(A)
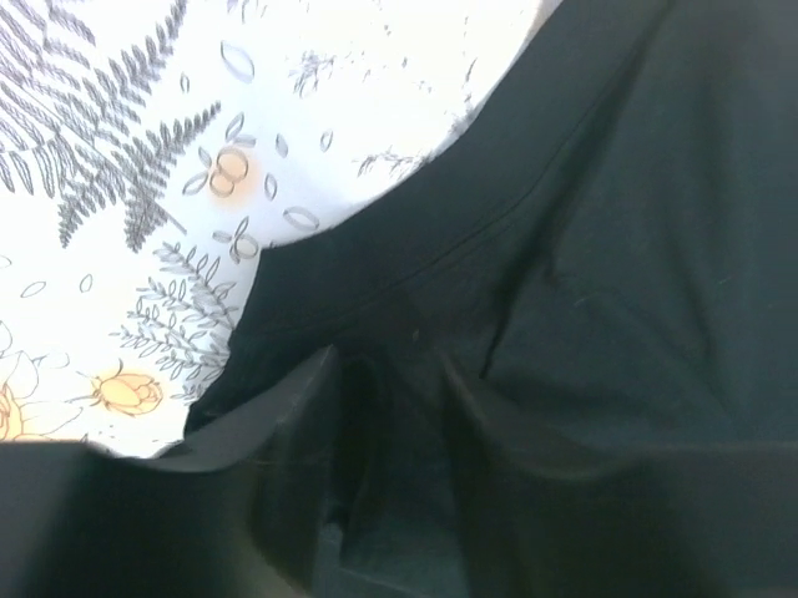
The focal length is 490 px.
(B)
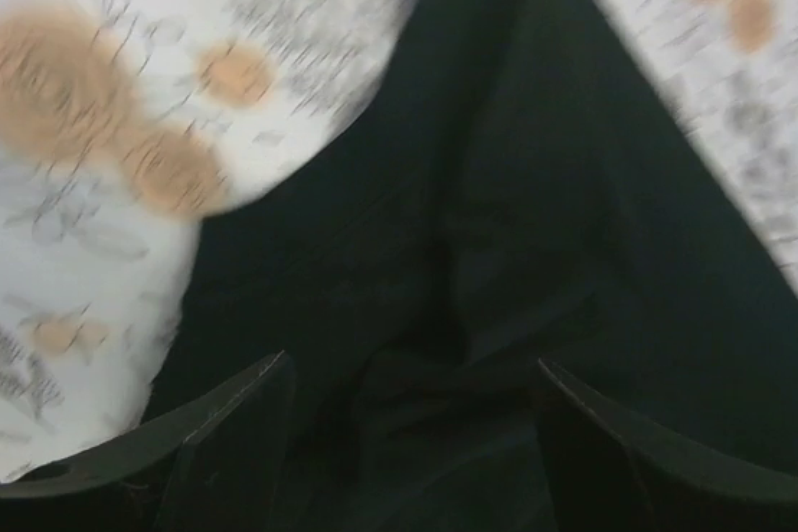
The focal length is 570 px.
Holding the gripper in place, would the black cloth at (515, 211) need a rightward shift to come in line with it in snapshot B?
no
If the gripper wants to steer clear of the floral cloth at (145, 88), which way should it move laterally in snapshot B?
right
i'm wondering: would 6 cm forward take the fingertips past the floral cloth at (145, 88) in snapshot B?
no
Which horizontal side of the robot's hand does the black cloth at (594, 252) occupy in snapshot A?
right
